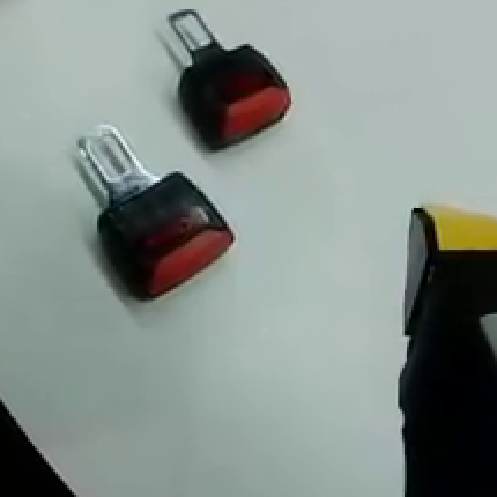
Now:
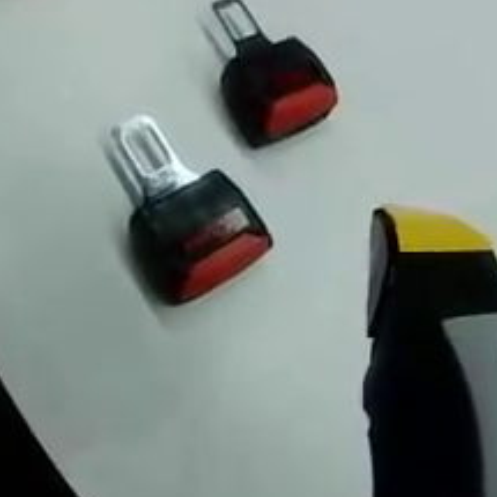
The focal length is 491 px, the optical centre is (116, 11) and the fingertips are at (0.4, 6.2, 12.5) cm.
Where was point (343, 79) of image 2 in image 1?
[295, 82]
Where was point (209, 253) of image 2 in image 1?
[173, 249]
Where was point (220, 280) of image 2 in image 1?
[187, 275]
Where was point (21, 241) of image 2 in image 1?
out of view
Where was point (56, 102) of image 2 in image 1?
[24, 116]
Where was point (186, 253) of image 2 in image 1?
[151, 250]
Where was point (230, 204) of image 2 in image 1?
[190, 203]
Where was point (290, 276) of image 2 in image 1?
[254, 269]
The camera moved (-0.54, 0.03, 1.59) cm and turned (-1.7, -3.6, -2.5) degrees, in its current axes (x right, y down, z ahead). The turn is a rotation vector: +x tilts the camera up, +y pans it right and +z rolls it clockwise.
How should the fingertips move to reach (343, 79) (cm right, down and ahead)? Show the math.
Same point in image 1: (295, 82)
Lens distortion: too large to triangulate
Estimated depth ≈ 28.1 cm
Right of the camera ≈ 14.2 cm
Down from the camera ≈ 4.3 cm
Offset = (right, down, depth) - fingertips = (14.2, 4.3, 28.1) - (0.4, 6.2, 12.5) = (13.8, -1.9, 15.6) cm
Would closing now pinch that exact spot? no
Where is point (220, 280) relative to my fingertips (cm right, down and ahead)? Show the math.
Same point in image 1: (187, 275)
Lens distortion: too large to triangulate
Estimated depth ≈ 18.9 cm
Right of the camera ≈ 4.6 cm
Down from the camera ≈ 11.9 cm
Offset = (right, down, depth) - fingertips = (4.6, 11.9, 18.9) - (0.4, 6.2, 12.5) = (4.2, 5.7, 6.4) cm
Would closing now pinch that exact spot? no
